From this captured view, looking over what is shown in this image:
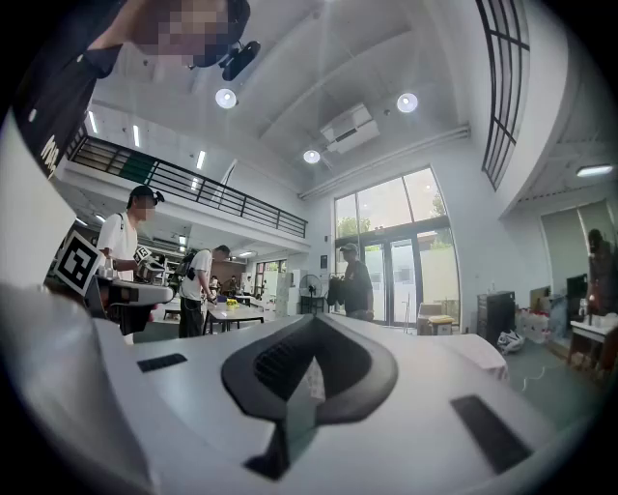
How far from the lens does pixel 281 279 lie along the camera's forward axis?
5.645m

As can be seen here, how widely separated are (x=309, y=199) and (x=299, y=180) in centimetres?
94.9

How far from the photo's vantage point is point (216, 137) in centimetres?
365.2

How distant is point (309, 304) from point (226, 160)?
606.5 centimetres

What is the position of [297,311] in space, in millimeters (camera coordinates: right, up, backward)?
(-566, -2313, -4638)

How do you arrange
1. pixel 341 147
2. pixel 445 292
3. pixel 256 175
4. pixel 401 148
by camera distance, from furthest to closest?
pixel 256 175
pixel 341 147
pixel 401 148
pixel 445 292

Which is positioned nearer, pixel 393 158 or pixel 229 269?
pixel 393 158

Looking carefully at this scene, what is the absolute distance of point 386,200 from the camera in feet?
13.877

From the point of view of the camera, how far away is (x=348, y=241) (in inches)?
188.85

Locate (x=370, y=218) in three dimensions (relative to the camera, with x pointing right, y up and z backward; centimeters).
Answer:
(179.7, 79.5, -447.7)

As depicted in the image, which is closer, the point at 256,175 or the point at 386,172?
the point at 386,172

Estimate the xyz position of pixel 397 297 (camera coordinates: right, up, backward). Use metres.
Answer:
(2.201, -1.429, -3.432)

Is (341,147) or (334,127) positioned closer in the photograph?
(334,127)

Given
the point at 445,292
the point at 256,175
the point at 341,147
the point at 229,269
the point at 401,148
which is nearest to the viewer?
the point at 445,292

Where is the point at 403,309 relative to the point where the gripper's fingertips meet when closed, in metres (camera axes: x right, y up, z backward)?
(2.311, -1.672, -3.140)

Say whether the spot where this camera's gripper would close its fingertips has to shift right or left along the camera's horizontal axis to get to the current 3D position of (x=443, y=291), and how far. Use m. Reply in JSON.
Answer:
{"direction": "right", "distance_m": 3.078}

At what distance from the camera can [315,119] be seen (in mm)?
3816

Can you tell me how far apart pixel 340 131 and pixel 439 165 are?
2.905 m

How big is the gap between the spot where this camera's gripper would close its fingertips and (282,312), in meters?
5.728

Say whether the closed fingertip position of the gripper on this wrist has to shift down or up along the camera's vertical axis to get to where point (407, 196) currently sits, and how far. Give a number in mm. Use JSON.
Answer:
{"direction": "up", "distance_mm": 1439}

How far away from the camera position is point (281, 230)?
467.4 cm

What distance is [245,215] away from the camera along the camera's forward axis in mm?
4210

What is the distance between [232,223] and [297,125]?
12.517ft

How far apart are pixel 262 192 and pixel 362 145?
406.7 cm

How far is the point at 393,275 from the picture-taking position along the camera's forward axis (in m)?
3.641

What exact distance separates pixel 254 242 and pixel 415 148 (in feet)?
18.836

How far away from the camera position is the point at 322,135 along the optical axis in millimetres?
4367
